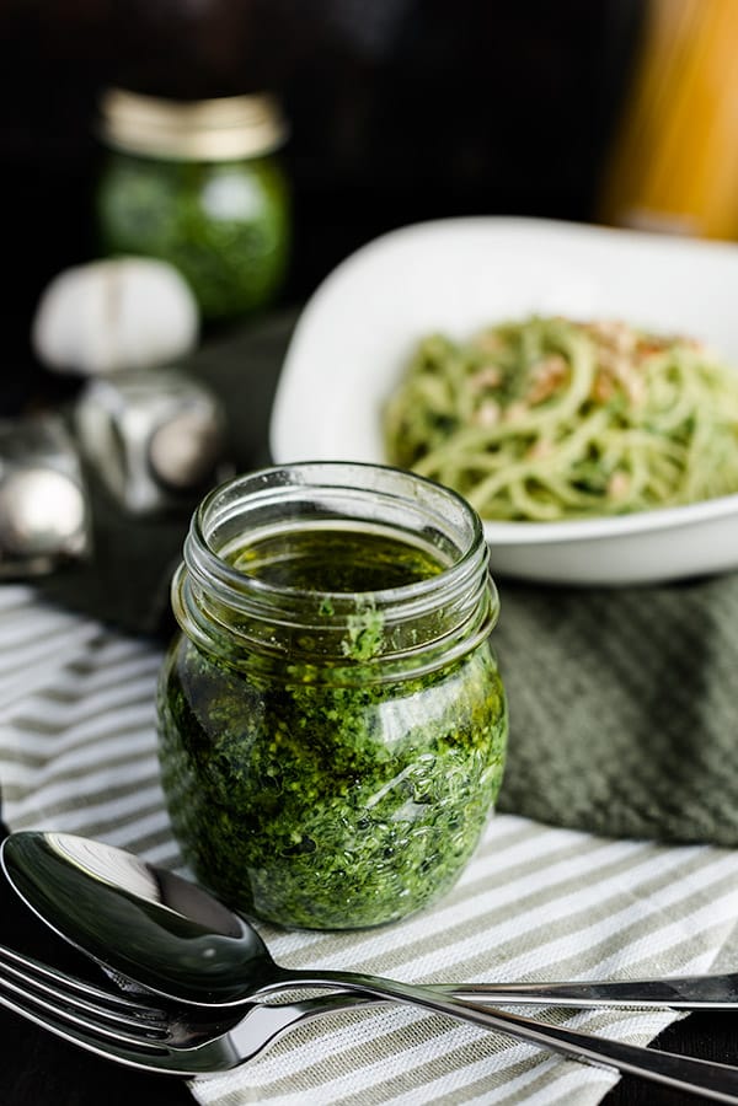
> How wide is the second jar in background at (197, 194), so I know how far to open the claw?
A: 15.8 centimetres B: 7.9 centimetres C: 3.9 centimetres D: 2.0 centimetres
B
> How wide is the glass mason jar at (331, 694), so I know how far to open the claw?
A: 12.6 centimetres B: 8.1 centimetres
B
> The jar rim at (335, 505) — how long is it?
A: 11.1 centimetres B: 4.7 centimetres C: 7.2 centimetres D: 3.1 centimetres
C
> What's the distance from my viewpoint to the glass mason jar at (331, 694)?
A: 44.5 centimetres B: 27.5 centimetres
A
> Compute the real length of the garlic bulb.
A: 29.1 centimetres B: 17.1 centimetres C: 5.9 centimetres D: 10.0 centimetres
C
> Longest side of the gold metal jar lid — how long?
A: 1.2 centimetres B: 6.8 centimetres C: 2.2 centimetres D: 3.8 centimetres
B
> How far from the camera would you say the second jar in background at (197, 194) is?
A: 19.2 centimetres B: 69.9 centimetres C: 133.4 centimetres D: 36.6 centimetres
B
